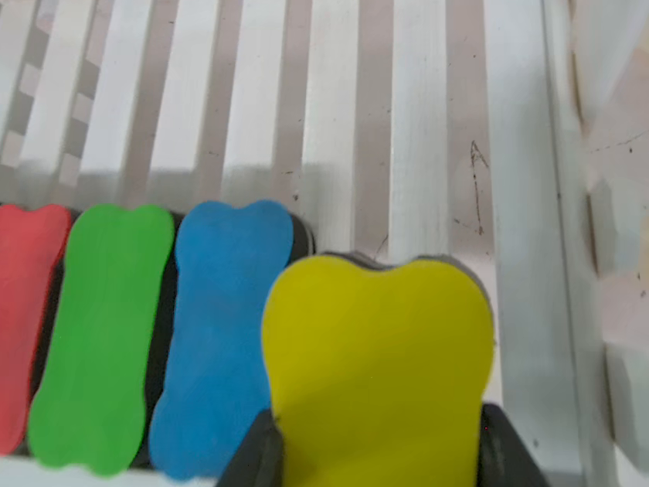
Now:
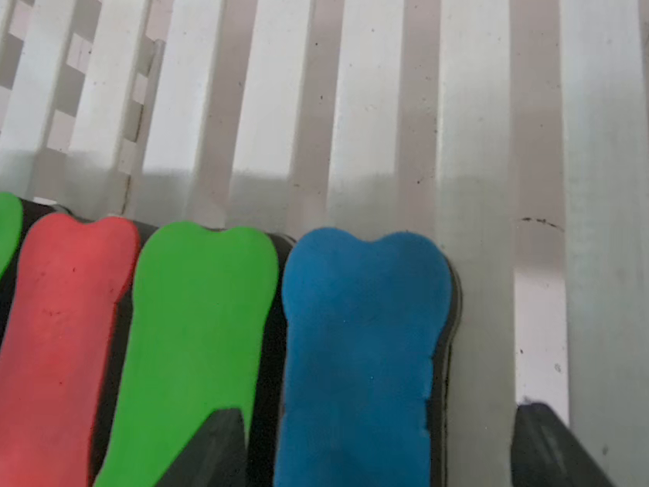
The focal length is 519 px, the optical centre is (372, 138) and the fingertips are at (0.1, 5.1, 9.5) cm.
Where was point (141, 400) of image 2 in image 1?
[70, 337]
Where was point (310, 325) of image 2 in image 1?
[194, 271]
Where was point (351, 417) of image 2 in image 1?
[221, 333]
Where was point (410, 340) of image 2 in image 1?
[264, 274]
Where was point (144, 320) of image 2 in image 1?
[72, 278]
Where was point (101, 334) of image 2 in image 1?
[40, 291]
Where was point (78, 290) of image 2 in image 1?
[23, 260]
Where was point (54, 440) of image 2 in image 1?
[2, 373]
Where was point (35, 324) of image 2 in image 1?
out of view
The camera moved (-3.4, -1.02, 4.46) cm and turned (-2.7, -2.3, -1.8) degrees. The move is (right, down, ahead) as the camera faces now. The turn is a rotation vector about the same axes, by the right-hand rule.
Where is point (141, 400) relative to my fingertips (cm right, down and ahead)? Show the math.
Match in image 1: (70, 337)
Lens distortion: small
With the camera's turn undone = (70, 337) rotated by (2.7, 2.3, 1.8) degrees = (96, 297)
Parallax in y = 297 - 400 = -103 px
Pixels from centre = 297 - 138 = 159 px
Depth = (focal length * move down - pixels from centre * move ahead) / parallax = (519 * (-1.02) - 159 * 4.46) / (-103) = (-529.38 - 709.14) / (-103) = -1238.52 / (-103) = 12.0 cm
Right of the camera ~ -5.3 cm
Down from the camera ~ 5.7 cm
From the fingertips = (right, down, depth) - fingertips = (-5.3, 5.7, 12.0) - (0.1, 5.1, 9.5) = (-5.4, 0.6, 2.5) cm
Is that point where the fingertips would close? no
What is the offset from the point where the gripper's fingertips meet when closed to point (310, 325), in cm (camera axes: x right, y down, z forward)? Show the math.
Match in image 1: (194, 271)
Lens distortion: small
With the camera's turn undone = (194, 271) rotated by (2.7, 2.3, 1.8) degrees = (215, 239)
Parallax in x = 215 - 310 = -95 px
Pixels from centre = 215 - 372 = -157 px
Depth = (focal length * move right - pixels from centre * move ahead) / parallax = (519 * (-3.4) - (-157) * 4.46) / (-95) = (-1764.6 - (-700.22)) / (-95) = -1064.38 / (-95) = 11.2 cm
Right of the camera ~ -1.3 cm
Down from the camera ~ 3.8 cm
From the fingertips = (right, down, depth) - fingertips = (-1.3, 3.8, 11.2) - (0.1, 5.1, 9.5) = (-1.4, -1.3, 1.7) cm
Is that point where the fingertips would close? no
